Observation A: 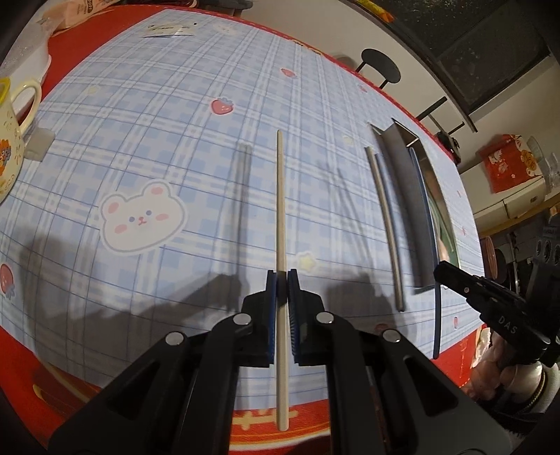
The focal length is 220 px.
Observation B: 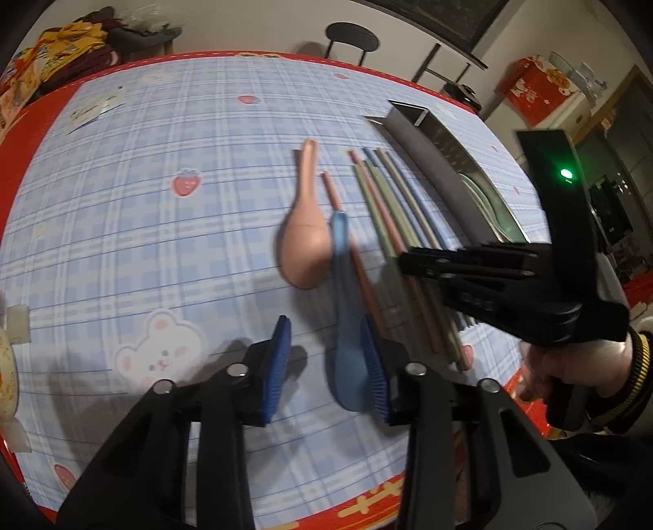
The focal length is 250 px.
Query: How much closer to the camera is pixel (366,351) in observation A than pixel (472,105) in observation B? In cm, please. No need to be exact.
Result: 99 centimetres
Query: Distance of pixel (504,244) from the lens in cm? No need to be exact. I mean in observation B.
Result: 17 centimetres
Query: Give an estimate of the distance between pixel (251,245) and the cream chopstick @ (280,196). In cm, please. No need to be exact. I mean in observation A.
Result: 4 centimetres
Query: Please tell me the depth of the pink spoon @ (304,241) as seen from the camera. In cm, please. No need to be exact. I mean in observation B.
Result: 17 centimetres
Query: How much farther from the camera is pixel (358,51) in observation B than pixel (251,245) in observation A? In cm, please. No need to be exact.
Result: 79 centimetres
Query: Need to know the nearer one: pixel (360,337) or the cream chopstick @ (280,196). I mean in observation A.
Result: Pixel (360,337)
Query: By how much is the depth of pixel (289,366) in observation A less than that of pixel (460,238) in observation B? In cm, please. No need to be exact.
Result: 12 centimetres
